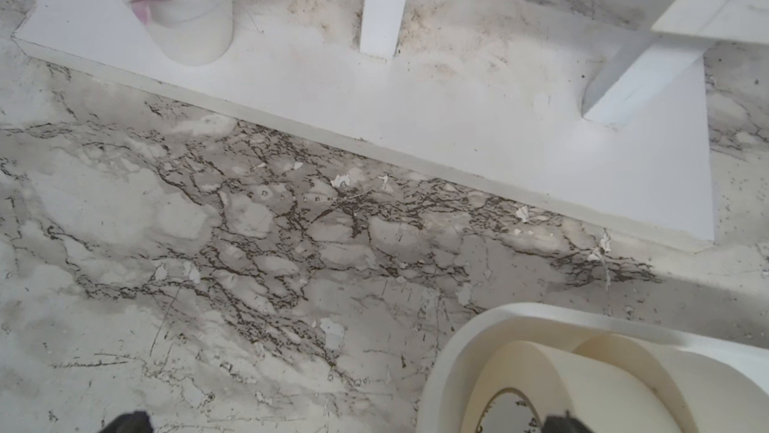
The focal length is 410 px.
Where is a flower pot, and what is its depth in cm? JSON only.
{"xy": [189, 27], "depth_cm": 23.8}
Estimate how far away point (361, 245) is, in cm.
25.5
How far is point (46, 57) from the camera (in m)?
0.282
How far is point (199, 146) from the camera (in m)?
0.271
